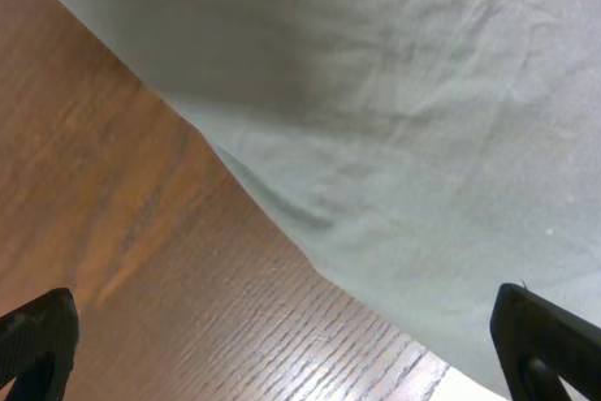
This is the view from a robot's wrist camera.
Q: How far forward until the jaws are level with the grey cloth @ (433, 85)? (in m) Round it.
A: 0.11
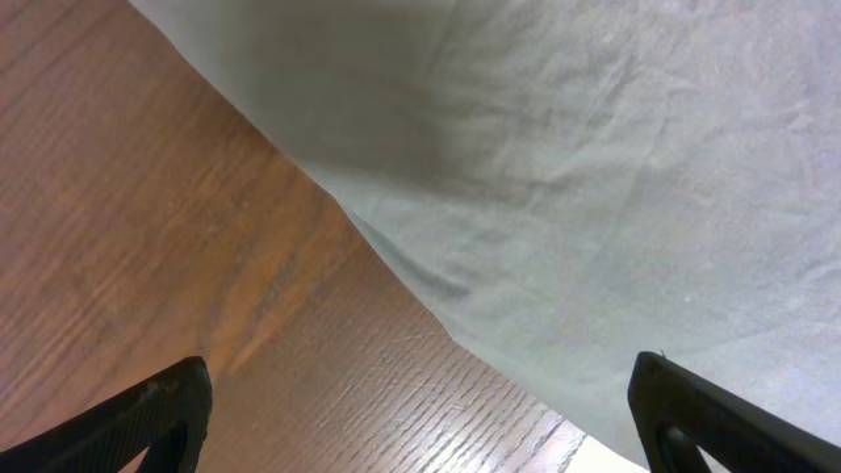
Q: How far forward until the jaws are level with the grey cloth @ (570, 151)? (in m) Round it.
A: 0.11
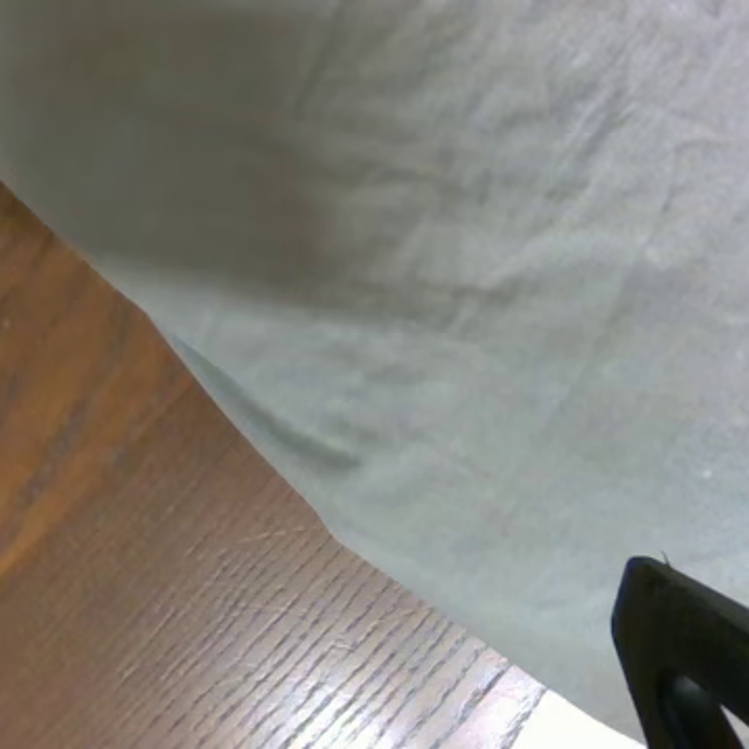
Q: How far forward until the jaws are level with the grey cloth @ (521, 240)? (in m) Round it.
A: 0.11
